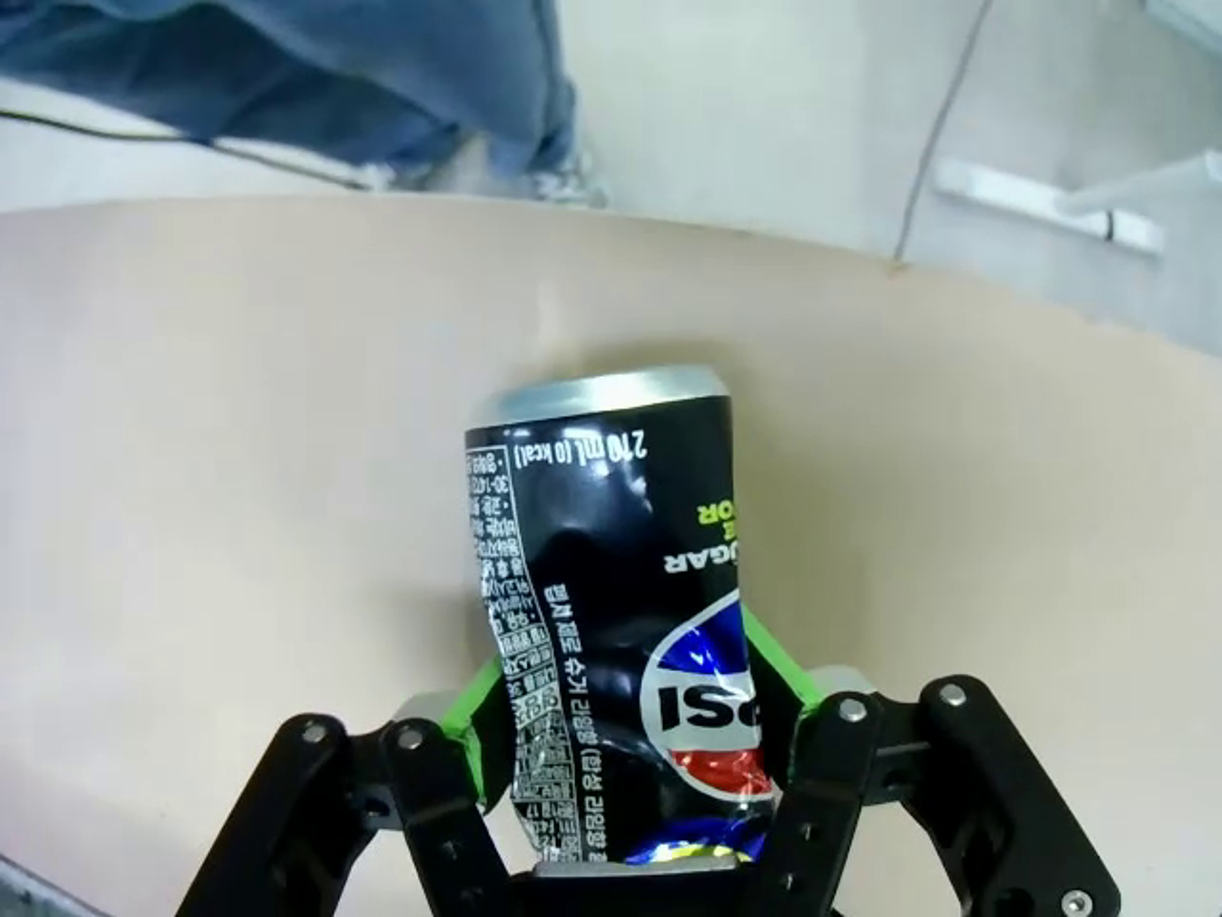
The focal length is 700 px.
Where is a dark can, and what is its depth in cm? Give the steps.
Location: (600, 478)
Edge pixels: (495, 635), (740, 608)
Apparent size = √((740 − 495)² + (635 − 608)²) = 246 px
Real size ≈ 4.1 cm
Depth = focal length × real size / apparent size = 700 × 4.1 / 246 = 11.7 cm
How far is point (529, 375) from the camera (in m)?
0.15
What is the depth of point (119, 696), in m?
0.18
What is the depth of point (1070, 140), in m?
0.87
